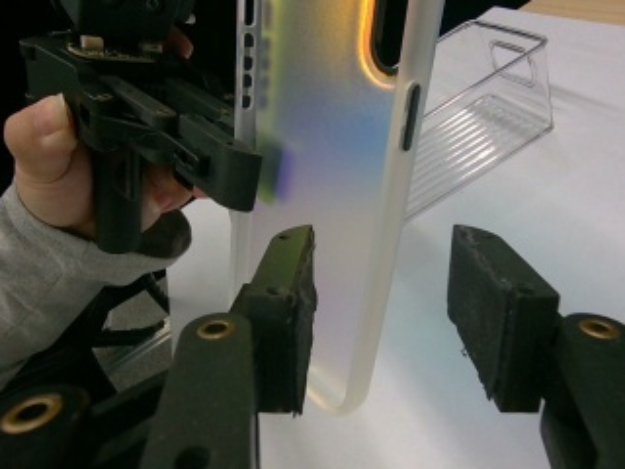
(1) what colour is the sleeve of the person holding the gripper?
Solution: grey
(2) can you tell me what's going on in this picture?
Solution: a phone case with a shimmery finish is held up by a black hand-held gripper over a white table, with a clear plastic bin behind it and another gripper's jaws open in front.
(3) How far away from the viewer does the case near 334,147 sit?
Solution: about 12.9 cm
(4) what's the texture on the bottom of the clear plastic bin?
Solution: ridged, with parallel lines
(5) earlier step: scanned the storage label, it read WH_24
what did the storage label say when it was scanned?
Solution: the storage label read WH_24.
